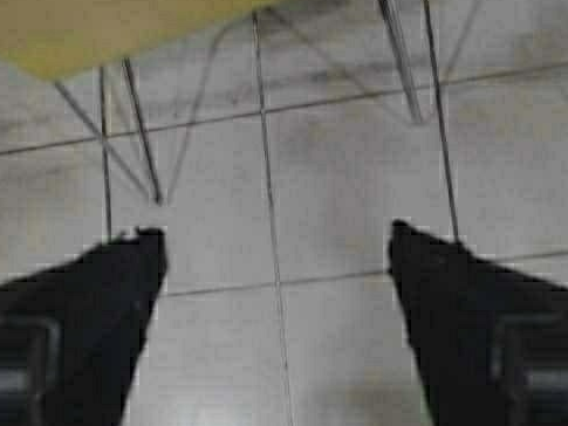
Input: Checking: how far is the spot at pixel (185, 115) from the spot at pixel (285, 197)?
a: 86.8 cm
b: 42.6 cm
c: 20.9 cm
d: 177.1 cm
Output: c
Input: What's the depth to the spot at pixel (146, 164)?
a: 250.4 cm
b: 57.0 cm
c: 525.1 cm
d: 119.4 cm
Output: d
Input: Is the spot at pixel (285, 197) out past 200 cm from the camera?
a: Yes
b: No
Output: b
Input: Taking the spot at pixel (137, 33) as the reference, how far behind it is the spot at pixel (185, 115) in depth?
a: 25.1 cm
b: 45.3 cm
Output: b
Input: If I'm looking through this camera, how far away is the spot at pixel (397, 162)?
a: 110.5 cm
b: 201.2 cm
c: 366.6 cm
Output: a
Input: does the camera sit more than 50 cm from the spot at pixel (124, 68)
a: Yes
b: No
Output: a
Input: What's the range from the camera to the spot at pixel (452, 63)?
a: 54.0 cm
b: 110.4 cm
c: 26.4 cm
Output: b
